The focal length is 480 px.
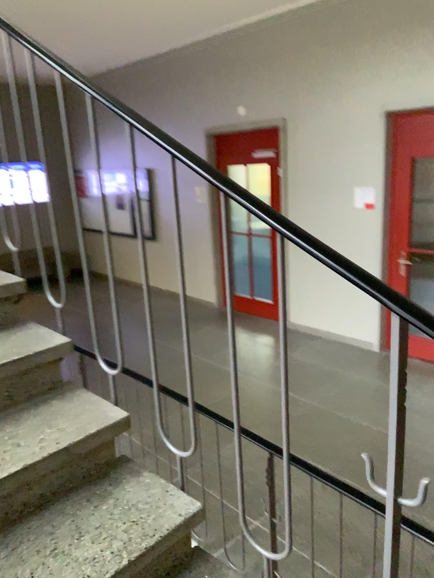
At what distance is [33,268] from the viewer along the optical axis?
1793 millimetres

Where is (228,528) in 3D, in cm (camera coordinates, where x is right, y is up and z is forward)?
(7, -136, 268)

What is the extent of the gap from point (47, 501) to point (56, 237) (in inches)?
31.7

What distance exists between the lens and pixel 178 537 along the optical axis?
120 cm

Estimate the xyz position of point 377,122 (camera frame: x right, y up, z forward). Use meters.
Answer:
(1.55, 1.54, 4.62)

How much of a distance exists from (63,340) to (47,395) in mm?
177

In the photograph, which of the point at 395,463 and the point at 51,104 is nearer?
the point at 395,463

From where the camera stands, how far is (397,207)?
4750 millimetres

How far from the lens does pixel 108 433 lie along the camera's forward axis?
1.36 m

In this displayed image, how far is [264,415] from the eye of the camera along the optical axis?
4.05 m

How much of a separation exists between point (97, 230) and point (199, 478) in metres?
1.67

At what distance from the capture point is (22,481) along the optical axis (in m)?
1.22

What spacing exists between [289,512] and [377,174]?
11.2 feet

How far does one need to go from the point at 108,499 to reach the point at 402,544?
112 centimetres

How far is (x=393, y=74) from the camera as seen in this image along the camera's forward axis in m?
4.41

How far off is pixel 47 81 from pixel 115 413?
3.28 feet

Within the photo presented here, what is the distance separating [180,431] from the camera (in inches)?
110

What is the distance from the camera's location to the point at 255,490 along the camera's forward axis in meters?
3.05

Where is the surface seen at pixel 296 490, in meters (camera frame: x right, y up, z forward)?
(0.48, -1.25, 2.91)
